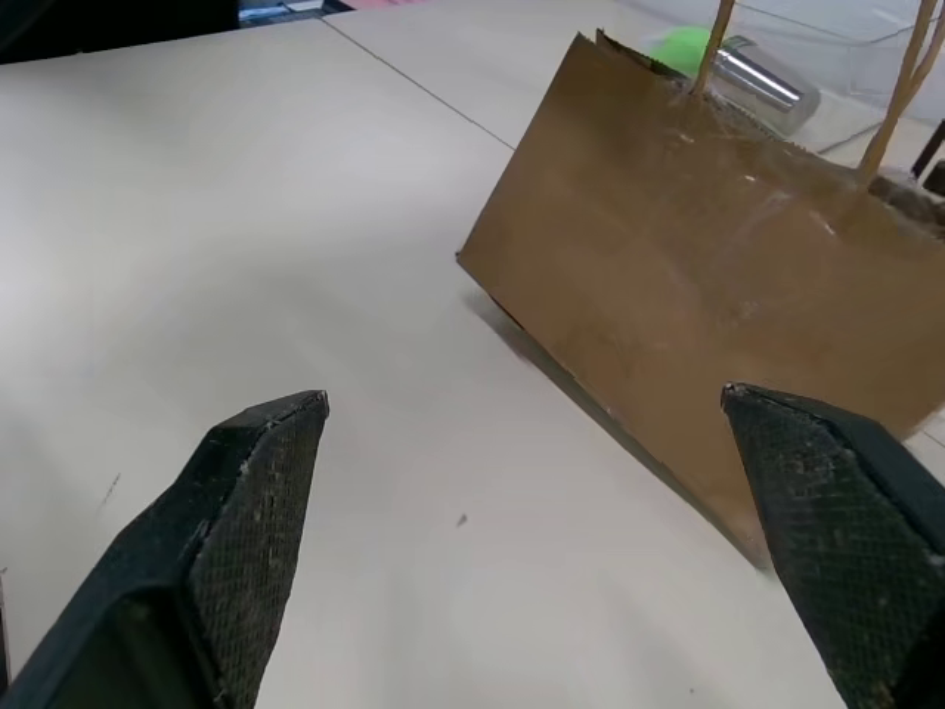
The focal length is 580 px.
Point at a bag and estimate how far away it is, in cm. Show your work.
Location: (684, 254)
Opposite edges: (586, 391), (821, 160)
Apparent size = √((821 − 586)² + (391 − 160)²) = 330 px
Real size ≈ 12.7 cm
Depth = focal length × real size / apparent size = 580 × 12.7 / 330 = 22.3 cm
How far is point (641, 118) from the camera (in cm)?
23.3
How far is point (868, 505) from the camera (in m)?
0.066
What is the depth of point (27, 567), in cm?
20.5
